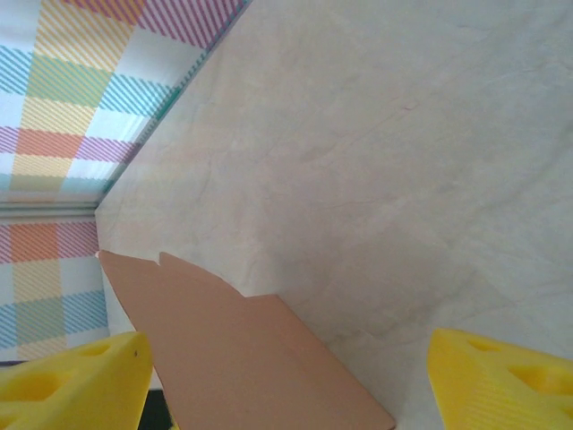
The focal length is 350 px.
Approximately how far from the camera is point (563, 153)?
0.573 ft

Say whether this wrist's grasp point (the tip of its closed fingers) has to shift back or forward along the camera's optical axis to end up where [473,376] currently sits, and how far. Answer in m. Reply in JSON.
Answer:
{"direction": "back", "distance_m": 0.020}

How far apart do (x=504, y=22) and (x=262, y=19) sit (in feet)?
0.750

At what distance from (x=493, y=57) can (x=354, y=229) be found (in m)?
0.140

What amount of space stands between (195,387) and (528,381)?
13.7cm

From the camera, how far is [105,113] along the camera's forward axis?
1.748ft

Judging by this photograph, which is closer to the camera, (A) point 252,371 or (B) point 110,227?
(A) point 252,371

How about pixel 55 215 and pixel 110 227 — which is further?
pixel 55 215

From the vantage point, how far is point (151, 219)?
0.572 metres

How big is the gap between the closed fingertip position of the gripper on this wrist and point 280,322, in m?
0.205

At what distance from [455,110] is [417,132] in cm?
2.6

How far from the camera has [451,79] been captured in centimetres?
21.4

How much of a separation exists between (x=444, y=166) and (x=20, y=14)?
1.393 ft

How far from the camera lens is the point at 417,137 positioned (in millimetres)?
232

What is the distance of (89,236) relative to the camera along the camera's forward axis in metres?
0.870

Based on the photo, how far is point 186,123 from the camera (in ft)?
1.552

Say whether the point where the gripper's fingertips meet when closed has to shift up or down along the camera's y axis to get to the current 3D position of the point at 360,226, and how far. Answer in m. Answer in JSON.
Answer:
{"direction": "up", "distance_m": 0.028}

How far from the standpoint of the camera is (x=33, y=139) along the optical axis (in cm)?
55.8

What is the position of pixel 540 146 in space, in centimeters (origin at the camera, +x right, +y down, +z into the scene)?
(13.5, -3.6, 18.2)

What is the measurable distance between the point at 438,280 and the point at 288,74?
0.218 m

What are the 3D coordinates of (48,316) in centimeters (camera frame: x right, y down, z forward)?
(-51.2, 22.0, 76.4)

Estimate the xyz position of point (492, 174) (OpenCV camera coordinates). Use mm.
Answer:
(120, -24, 199)

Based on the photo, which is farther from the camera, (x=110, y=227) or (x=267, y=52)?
(x=110, y=227)

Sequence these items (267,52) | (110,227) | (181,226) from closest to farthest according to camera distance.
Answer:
(267,52), (181,226), (110,227)

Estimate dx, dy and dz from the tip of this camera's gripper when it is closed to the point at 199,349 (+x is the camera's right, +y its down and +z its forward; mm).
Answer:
(-46, 37, 96)

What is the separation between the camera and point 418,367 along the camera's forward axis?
0.236 meters

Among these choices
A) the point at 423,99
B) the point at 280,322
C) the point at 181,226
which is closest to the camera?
the point at 423,99
